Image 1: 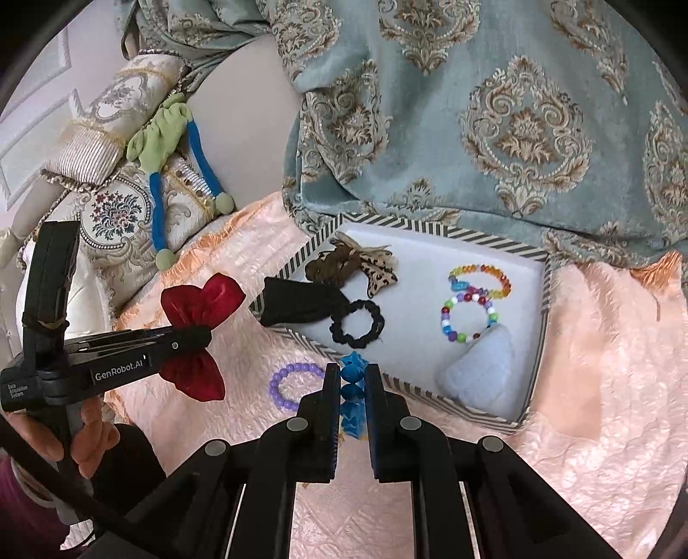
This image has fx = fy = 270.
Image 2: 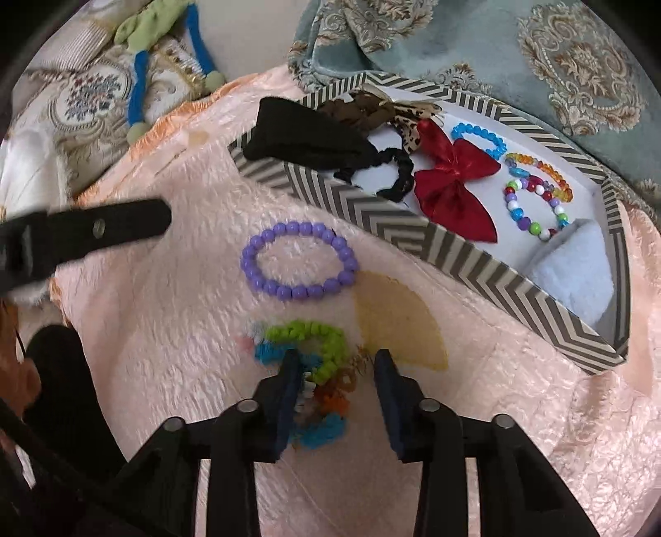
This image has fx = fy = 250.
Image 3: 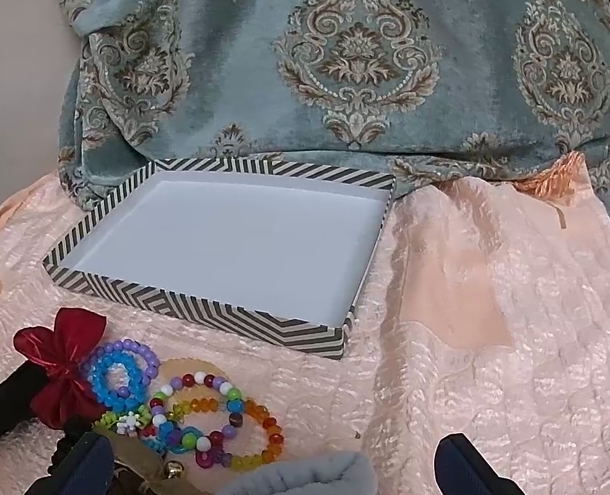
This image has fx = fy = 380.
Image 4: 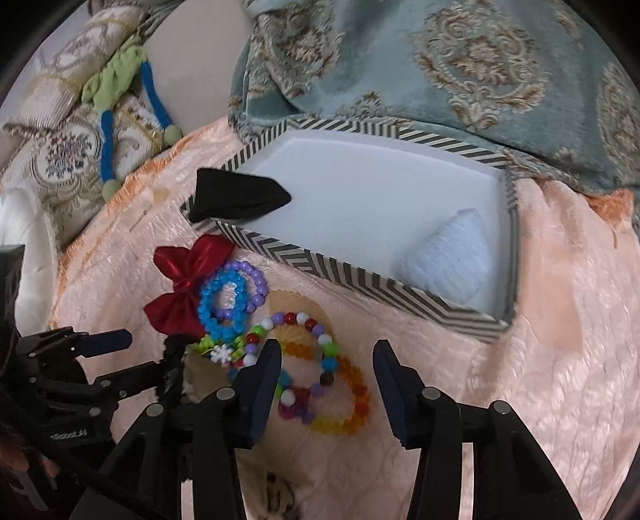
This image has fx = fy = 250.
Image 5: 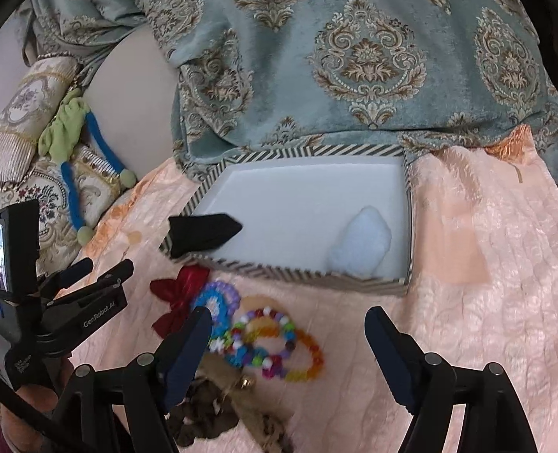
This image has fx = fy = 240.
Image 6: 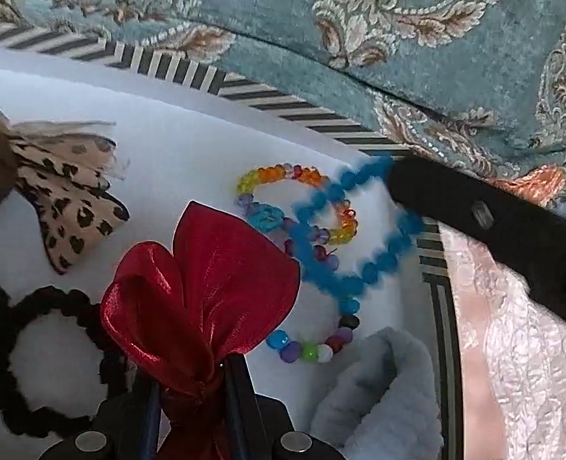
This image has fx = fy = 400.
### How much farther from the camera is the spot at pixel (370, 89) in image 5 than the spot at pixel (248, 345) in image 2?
0.224 m

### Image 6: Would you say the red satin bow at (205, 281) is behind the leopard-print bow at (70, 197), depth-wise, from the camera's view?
no

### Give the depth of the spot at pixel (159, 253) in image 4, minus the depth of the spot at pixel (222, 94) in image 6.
-0.048 m

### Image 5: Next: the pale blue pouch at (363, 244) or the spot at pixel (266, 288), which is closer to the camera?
the pale blue pouch at (363, 244)

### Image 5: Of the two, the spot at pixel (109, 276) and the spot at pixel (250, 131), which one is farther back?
the spot at pixel (250, 131)

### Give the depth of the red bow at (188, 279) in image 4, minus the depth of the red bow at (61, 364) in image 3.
-0.042 m

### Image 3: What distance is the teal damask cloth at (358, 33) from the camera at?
0.447 m

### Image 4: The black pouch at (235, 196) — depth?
0.220 m

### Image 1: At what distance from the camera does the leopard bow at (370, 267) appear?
0.338 m

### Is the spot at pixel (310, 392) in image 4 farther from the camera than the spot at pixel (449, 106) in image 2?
no

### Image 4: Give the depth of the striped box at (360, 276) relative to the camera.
0.161 m

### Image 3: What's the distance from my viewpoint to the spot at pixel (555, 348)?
0.255 m

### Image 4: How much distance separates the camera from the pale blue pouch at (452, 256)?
0.143 m

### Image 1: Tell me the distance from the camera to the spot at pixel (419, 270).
0.340 m

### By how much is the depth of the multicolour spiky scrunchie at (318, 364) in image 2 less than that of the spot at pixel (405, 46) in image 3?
0.322 m

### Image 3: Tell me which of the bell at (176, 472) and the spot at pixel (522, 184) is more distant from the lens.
the spot at pixel (522, 184)

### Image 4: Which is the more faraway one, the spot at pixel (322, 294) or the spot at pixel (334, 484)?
the spot at pixel (322, 294)

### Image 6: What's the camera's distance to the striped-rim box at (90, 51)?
0.198 m

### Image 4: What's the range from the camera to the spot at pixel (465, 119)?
0.255 m

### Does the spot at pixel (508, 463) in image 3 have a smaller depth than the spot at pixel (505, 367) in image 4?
no

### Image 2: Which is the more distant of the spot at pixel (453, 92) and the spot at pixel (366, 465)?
the spot at pixel (453, 92)

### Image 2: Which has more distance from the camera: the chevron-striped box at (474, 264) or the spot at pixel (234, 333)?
the spot at pixel (234, 333)

